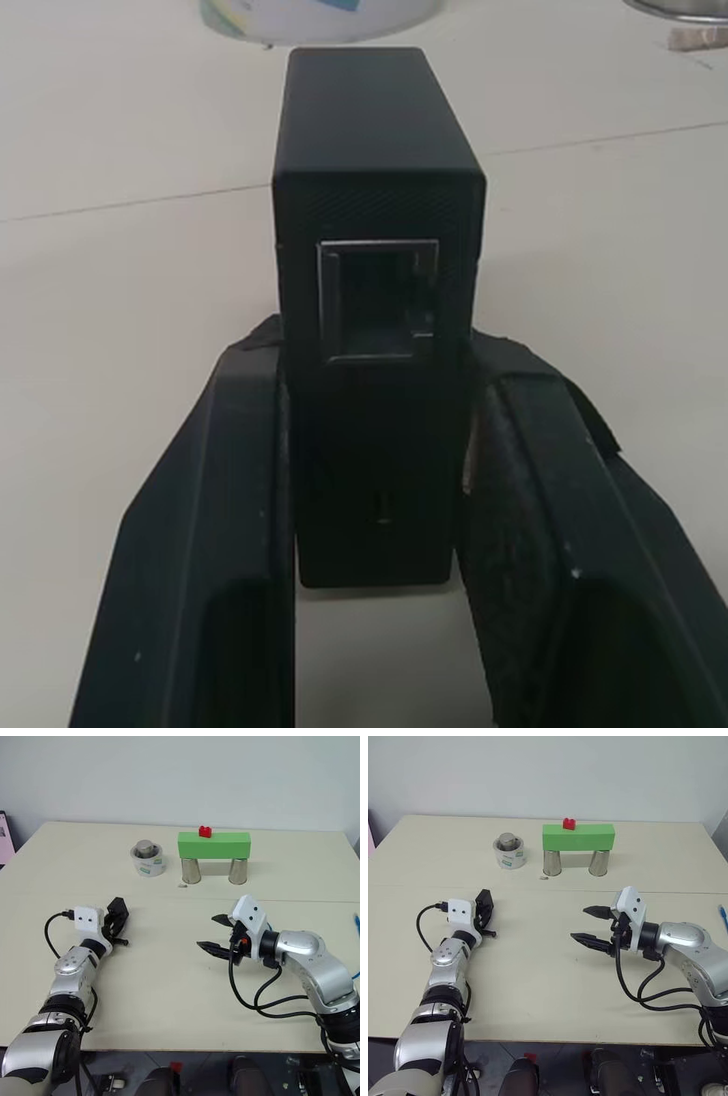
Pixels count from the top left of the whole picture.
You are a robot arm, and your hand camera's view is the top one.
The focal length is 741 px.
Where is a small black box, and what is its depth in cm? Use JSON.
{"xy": [374, 207], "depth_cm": 7.2}
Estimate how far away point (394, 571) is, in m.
0.090
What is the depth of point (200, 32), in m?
0.290
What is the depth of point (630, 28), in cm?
27.2
